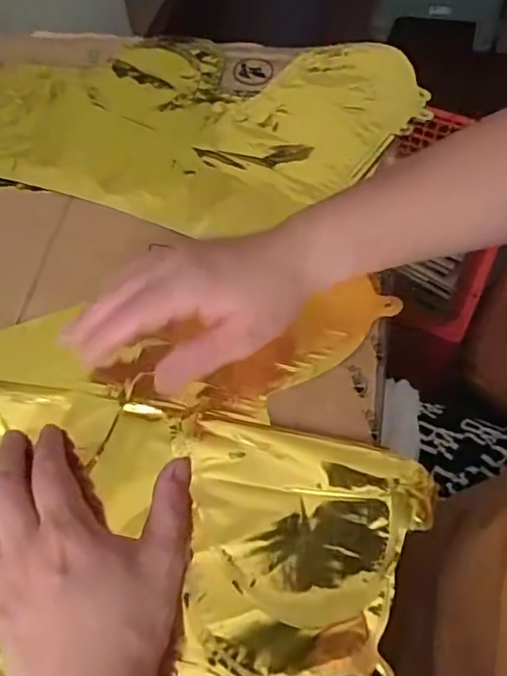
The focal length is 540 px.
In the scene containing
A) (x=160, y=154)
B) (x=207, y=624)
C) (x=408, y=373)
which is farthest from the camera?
(x=408, y=373)

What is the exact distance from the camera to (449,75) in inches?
74.39

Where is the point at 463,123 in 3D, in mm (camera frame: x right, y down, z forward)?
(321, -335, 812)

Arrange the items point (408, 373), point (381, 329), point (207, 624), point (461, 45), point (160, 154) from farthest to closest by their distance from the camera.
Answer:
point (461, 45), point (408, 373), point (160, 154), point (381, 329), point (207, 624)

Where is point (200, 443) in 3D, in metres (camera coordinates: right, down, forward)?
(-0.033, 0.060, 0.336)

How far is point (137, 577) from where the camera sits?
0.915 ft

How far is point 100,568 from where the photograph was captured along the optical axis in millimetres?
275

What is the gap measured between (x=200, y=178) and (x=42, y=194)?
0.423ft

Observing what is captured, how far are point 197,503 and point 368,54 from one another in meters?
0.418

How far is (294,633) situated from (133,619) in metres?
0.084

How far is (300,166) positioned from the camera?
42.5 cm

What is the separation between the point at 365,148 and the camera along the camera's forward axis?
0.432m

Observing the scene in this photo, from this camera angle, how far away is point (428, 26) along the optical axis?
1.744 metres

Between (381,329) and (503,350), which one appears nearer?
(381,329)

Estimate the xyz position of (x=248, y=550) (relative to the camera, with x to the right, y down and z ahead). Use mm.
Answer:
(-3, 113, 313)

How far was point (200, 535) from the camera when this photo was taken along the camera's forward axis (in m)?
0.317

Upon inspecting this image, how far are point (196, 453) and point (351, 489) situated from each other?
0.091m

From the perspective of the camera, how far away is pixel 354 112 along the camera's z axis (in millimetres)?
447

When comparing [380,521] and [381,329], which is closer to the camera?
[380,521]

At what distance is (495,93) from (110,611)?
217.9 cm

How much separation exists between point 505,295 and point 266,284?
53.4 centimetres

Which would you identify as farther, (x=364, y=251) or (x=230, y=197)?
(x=230, y=197)

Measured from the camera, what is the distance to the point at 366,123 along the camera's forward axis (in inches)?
17.48
